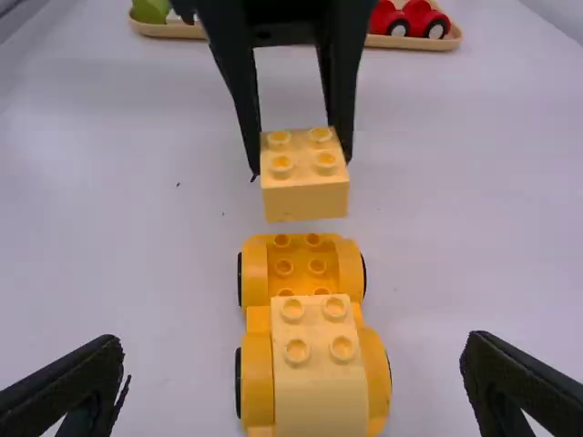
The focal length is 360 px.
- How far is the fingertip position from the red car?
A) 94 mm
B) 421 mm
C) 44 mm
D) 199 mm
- B
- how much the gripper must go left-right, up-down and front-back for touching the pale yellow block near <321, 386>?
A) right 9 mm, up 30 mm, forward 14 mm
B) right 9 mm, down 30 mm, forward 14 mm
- B
